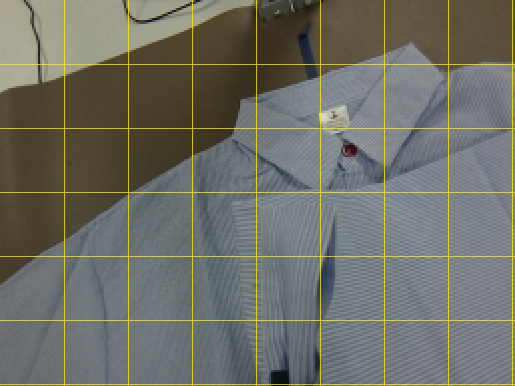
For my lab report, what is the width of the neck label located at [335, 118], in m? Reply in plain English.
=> I'd estimate 0.027 meters.
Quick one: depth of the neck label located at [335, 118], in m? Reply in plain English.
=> The camera is 0.343 meters from the neck label located at [335, 118].
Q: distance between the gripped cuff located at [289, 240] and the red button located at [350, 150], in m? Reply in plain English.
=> Roughly 0.173 meters.
